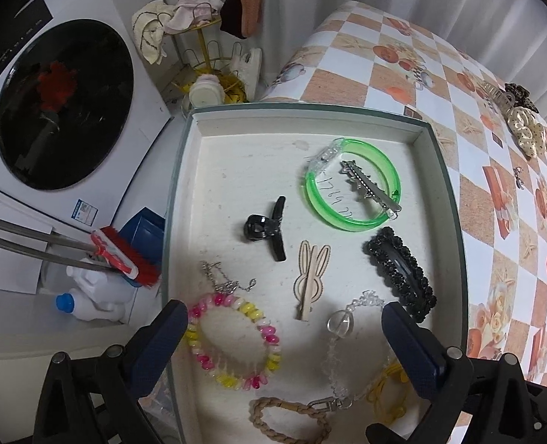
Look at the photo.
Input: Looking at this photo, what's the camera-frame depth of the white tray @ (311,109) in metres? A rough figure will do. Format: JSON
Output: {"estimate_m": 0.17}
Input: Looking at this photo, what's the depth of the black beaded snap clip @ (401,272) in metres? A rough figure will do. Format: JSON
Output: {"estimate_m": 0.15}
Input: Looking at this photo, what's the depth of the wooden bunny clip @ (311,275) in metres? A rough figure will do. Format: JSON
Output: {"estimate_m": 0.16}
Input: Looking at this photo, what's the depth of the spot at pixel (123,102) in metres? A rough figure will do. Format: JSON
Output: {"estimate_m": 0.58}
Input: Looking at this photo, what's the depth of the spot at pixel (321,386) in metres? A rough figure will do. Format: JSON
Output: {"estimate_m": 0.13}
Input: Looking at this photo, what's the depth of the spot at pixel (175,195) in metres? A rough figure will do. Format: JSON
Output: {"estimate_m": 0.15}
